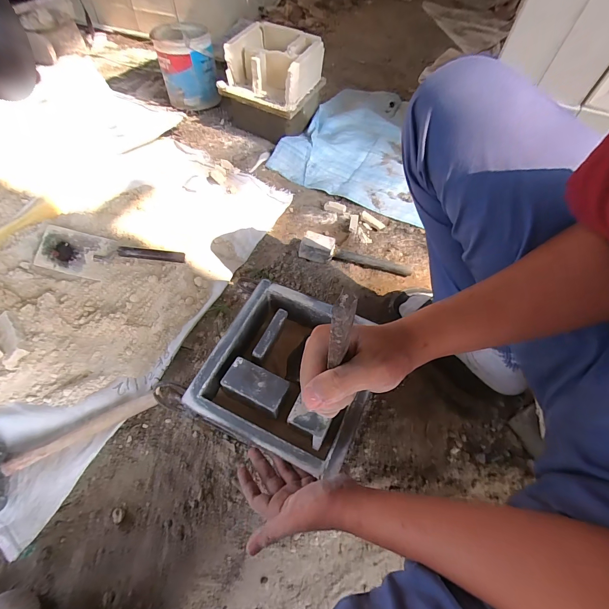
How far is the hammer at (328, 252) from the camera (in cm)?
74.8
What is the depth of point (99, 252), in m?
0.664
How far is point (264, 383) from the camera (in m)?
0.473
